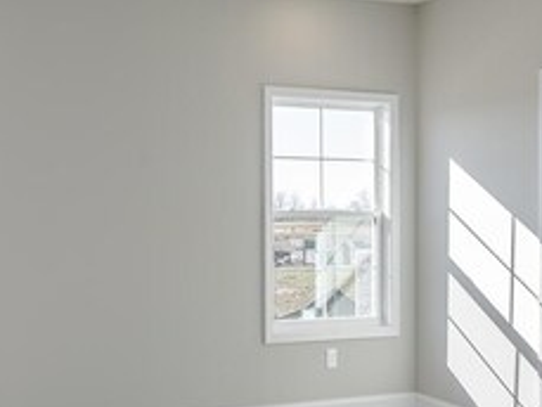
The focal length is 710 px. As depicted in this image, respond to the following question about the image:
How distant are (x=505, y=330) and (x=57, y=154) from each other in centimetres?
278

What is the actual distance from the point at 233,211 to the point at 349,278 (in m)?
1.01

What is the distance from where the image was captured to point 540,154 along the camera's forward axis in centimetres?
423

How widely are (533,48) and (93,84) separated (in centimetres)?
248

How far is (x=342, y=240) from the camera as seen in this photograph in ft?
16.1

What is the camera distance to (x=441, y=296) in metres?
4.90

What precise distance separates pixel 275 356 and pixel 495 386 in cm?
128

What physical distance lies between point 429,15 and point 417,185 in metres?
1.15

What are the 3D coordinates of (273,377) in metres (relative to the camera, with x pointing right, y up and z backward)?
(-0.01, -1.10, -4.56)

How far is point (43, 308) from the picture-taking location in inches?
151

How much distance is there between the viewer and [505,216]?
4.45 meters

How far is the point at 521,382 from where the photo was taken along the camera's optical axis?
432 cm

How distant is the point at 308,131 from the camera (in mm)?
4796

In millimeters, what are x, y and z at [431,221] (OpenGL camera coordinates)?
(1024, -116, -4987)

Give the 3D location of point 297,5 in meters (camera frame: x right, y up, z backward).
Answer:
(0.14, 1.28, -4.68)

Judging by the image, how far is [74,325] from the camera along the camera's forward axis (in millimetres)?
3932

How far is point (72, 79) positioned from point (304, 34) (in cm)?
159

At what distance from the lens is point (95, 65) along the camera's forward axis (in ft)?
13.1
